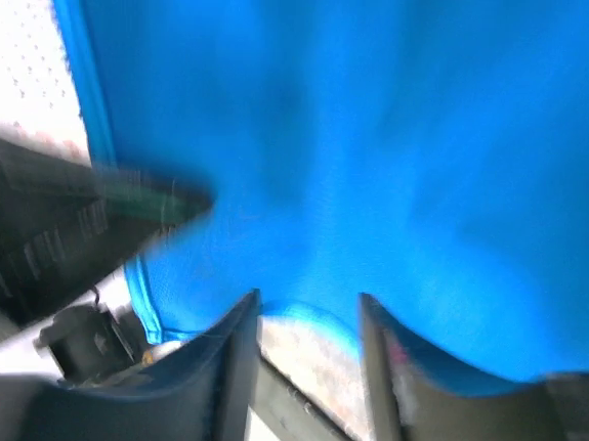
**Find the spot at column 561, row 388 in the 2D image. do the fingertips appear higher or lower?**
higher

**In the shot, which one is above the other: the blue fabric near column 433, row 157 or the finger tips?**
the blue fabric near column 433, row 157

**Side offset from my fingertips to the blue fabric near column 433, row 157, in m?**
0.048 right

